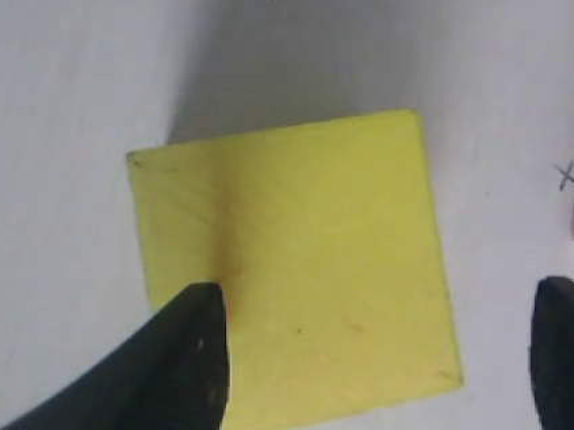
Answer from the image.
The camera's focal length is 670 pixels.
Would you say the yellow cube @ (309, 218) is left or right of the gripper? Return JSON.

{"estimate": "left"}

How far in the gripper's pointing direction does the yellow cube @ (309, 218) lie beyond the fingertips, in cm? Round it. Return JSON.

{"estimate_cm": 2}

